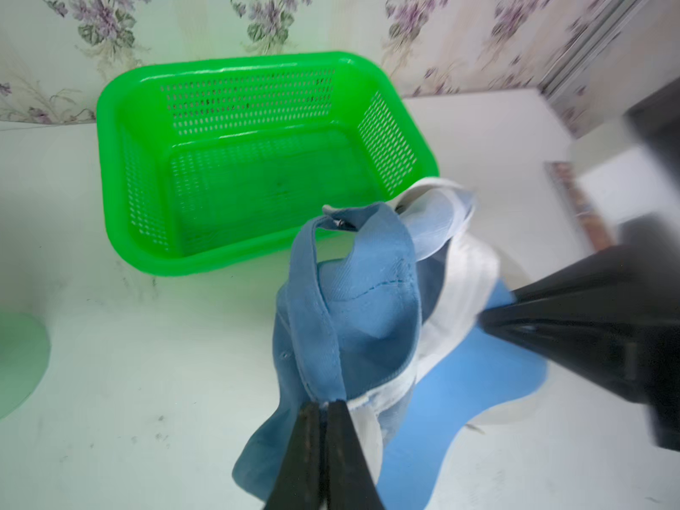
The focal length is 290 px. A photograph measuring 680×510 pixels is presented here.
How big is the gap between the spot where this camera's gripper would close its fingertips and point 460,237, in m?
0.119

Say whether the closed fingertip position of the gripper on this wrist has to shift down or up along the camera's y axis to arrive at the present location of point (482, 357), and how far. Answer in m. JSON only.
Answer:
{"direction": "down", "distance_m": 0.021}

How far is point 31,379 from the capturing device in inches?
10.50

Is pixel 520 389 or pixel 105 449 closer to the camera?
pixel 520 389

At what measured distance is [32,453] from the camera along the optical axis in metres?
0.258

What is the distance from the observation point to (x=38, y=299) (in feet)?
1.000

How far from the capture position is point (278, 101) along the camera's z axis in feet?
1.407

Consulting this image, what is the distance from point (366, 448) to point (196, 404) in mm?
279

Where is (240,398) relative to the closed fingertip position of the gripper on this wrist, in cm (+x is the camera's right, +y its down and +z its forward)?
(-10.5, 9.8, 21.6)

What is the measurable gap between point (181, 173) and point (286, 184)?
5.86 inches

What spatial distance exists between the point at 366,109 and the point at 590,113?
0.568 metres

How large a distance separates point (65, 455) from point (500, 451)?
0.460 meters

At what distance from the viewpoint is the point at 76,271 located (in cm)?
32.3

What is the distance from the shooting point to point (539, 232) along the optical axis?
1.632 feet

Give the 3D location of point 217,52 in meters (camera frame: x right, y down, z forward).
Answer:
(-0.184, -0.284, 0.416)

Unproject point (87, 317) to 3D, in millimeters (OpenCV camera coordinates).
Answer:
(-284, 66, 309)

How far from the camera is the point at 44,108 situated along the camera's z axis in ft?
1.298

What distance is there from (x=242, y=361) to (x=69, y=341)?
0.604 feet

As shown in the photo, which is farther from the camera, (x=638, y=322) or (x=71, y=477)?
(x=71, y=477)

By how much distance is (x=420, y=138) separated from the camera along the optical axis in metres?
0.384

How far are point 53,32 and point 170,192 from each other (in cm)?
22.2

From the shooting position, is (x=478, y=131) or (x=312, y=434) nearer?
(x=312, y=434)

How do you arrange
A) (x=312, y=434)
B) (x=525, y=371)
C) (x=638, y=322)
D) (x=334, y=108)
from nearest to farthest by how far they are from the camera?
(x=312, y=434) → (x=638, y=322) → (x=525, y=371) → (x=334, y=108)

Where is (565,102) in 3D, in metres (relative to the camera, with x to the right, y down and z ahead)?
(0.536, -0.342, 0.706)

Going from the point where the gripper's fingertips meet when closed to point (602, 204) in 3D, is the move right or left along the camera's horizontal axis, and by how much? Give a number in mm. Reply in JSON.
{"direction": "right", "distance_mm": 106}

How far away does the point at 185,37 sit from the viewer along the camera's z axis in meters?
0.387

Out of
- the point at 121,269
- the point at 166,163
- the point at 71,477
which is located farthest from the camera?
the point at 166,163
